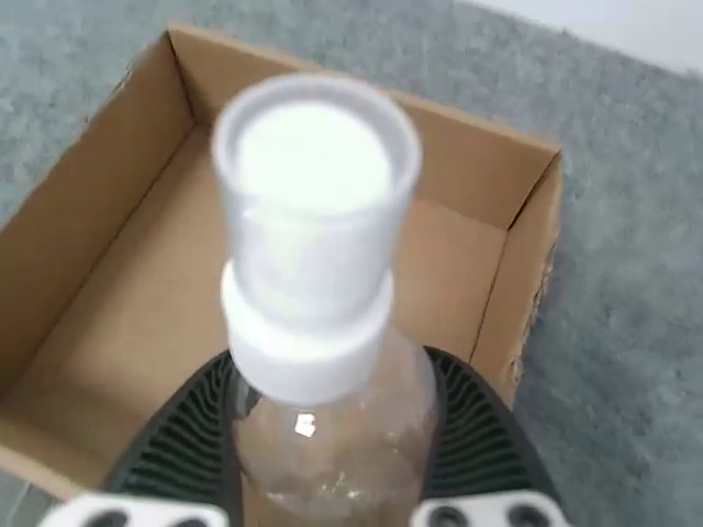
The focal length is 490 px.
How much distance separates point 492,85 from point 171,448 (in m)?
0.29

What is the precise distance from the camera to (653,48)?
0.32 m

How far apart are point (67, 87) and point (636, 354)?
34.6 centimetres

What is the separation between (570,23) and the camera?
0.32 meters

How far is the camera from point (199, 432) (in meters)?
0.10

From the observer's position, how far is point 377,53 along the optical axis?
322mm

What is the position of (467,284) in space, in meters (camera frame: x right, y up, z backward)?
(0.056, -0.011, -0.263)

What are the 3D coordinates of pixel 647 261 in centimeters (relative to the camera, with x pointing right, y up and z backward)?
(15.2, 0.1, -26.4)

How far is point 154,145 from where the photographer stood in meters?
0.27

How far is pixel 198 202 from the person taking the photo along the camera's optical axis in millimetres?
274

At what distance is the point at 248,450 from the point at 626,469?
0.641 ft

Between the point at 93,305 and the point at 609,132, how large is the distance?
0.993 feet

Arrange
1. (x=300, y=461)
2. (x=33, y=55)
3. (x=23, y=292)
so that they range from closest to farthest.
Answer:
(x=300, y=461)
(x=23, y=292)
(x=33, y=55)

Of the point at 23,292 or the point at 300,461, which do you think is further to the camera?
the point at 23,292

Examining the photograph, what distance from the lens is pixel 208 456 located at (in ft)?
0.30

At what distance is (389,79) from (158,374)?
8.58 inches

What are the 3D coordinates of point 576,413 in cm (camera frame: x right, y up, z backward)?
(10.0, -7.0, -23.3)

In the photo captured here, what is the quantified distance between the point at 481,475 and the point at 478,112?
253mm

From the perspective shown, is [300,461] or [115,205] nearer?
[300,461]

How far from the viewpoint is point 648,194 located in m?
0.28

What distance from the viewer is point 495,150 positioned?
9.34 inches

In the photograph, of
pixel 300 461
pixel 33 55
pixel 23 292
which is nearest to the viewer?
pixel 300 461
